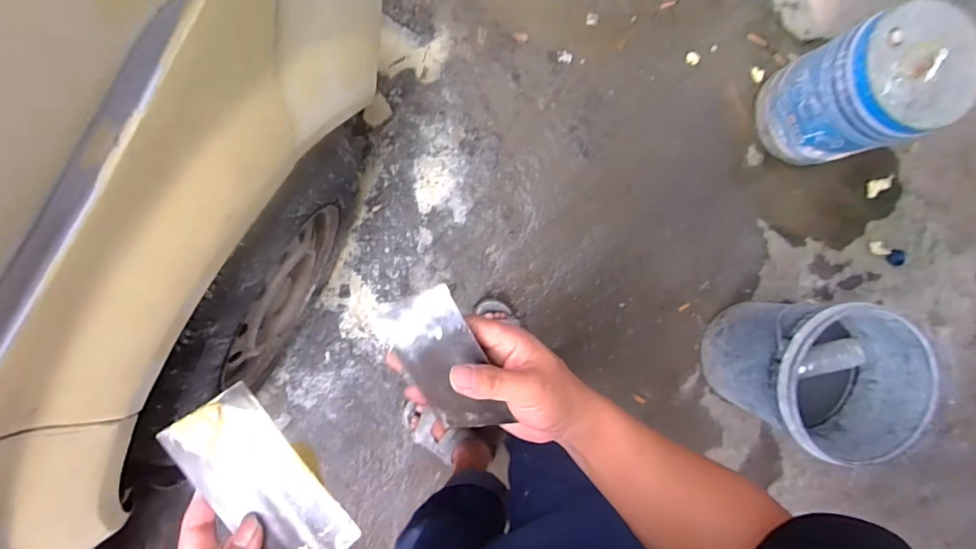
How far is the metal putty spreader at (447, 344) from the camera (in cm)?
37.5
